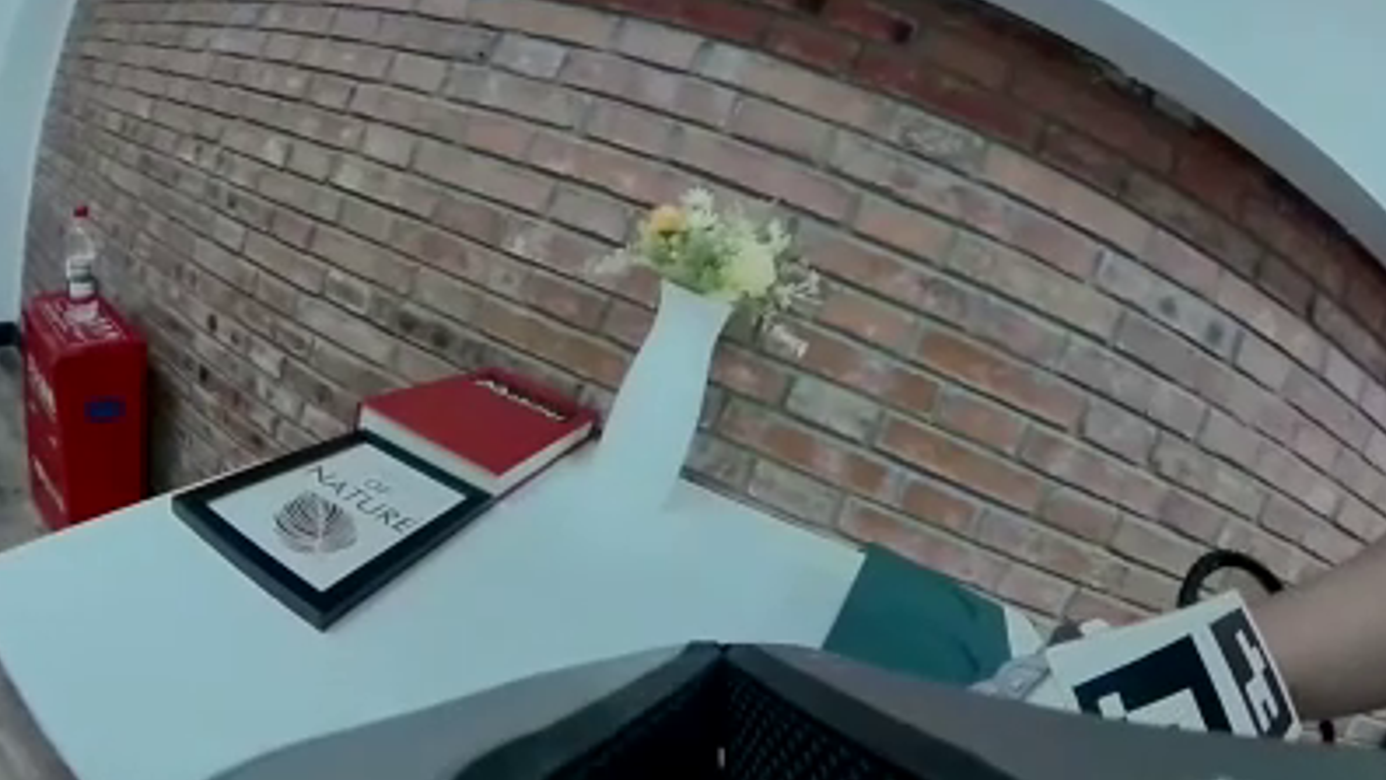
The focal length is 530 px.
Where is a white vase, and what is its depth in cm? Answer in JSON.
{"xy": [642, 456], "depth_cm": 54.7}
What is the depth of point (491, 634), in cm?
31.8
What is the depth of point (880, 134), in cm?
57.8
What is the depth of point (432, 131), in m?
0.675
